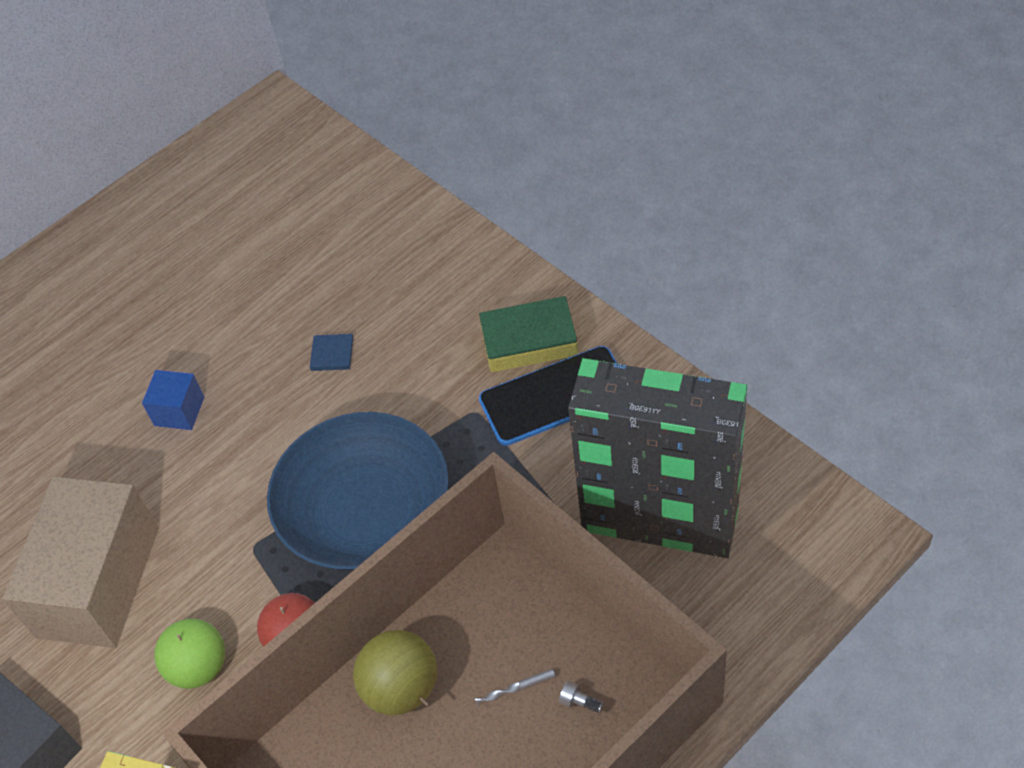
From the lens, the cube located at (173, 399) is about 1.54 m away.
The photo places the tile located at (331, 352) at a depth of 1.60 m.
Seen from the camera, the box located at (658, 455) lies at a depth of 1.29 m.
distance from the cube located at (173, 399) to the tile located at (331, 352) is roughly 0.18 m
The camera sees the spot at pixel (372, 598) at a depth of 1.34 m.
